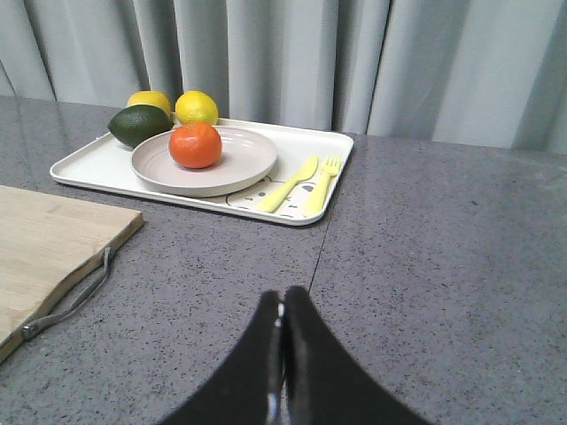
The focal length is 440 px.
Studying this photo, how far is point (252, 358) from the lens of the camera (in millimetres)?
80

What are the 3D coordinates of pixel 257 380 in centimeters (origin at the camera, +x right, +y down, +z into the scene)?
(-0.4, 2.9, 7.3)

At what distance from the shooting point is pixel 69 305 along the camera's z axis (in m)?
0.387

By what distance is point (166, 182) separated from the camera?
22.92 inches

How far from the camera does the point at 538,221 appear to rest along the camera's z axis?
51.6 cm

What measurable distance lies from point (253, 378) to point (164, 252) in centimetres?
40.4

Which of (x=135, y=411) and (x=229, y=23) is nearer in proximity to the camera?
(x=135, y=411)

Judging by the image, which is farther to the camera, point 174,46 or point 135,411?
point 174,46

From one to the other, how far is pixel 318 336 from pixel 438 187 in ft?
1.771

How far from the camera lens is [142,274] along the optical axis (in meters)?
0.428

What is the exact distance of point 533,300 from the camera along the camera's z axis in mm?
404

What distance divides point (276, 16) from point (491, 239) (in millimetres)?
475

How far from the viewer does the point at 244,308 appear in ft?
1.277

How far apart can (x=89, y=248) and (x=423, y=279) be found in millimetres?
330

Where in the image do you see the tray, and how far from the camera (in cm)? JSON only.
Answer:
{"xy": [98, 163], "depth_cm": 63.0}

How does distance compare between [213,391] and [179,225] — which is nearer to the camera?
[213,391]

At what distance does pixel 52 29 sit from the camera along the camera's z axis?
805mm

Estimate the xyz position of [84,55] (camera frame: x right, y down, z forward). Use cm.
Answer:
(-35.6, -26.6, 79.8)
